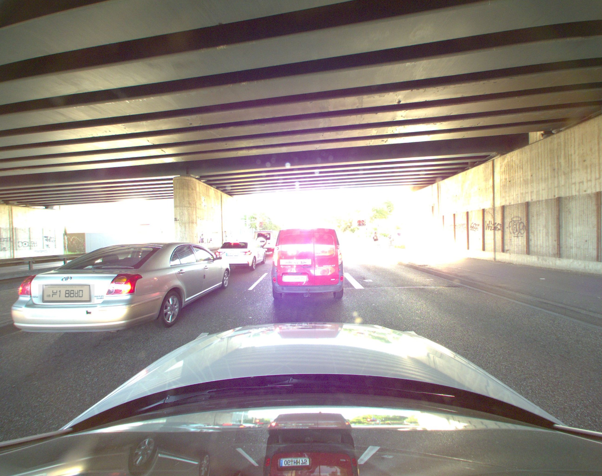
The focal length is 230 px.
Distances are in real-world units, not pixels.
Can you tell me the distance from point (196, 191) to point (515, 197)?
15.4 meters

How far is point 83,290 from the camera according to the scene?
3.01m

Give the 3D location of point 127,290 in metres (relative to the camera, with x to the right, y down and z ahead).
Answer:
(-2.48, 0.74, 3.15)

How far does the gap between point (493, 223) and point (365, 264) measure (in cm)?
600

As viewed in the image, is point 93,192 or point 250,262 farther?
point 93,192

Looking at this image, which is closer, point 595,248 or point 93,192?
point 595,248

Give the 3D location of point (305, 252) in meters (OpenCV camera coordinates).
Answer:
(0.02, 0.35, 5.18)

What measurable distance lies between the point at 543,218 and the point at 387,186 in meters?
10.7

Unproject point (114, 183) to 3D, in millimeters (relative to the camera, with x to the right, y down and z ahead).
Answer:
(-12801, -3547, 15151)

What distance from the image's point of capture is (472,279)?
6.88 meters

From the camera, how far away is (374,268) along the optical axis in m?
10.2

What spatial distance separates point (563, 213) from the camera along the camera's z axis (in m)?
7.44

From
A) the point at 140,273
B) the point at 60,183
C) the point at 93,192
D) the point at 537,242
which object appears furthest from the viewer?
the point at 93,192

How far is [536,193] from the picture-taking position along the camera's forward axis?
27.3 ft

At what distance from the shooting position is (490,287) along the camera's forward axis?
5993mm

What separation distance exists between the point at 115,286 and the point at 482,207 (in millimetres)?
13808

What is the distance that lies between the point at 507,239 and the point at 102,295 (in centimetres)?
1313

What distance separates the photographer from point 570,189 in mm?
7233

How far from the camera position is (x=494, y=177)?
1021cm

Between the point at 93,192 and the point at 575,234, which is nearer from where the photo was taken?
the point at 575,234

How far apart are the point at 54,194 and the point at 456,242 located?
94.8 feet

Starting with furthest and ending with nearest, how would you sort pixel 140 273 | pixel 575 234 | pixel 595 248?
pixel 575 234
pixel 595 248
pixel 140 273

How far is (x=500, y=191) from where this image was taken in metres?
9.89
